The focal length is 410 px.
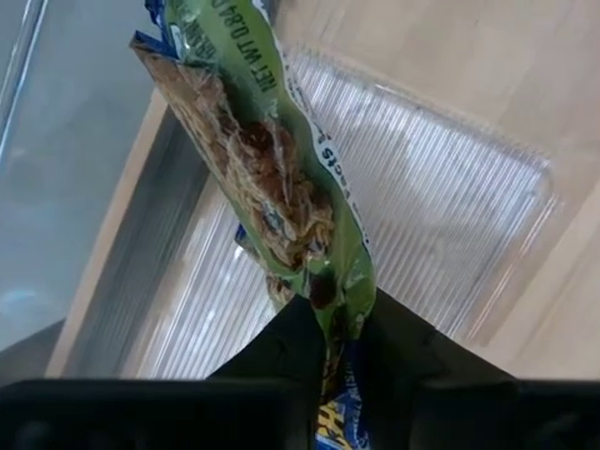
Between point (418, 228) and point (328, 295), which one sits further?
point (418, 228)

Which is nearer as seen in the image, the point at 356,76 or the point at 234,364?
the point at 234,364

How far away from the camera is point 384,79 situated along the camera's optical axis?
166 mm

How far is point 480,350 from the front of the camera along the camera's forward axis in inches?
6.72

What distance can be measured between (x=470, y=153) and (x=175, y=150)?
125 mm

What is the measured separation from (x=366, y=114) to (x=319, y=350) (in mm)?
124

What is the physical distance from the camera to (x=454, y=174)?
0.541 ft

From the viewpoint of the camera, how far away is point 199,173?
0.18 metres

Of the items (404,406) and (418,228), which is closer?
(404,406)

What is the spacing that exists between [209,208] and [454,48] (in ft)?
0.40

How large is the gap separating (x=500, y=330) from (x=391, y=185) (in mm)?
76

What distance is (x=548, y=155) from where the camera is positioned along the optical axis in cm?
15.8

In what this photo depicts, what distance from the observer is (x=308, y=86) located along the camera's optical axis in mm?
171

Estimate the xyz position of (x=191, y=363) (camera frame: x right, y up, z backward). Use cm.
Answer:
(-5.3, -6.7, -19.6)

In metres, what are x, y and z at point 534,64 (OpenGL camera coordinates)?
(0.091, 0.062, -0.157)

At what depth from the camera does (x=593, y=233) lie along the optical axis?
0.16 meters

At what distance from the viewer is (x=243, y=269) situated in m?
0.18
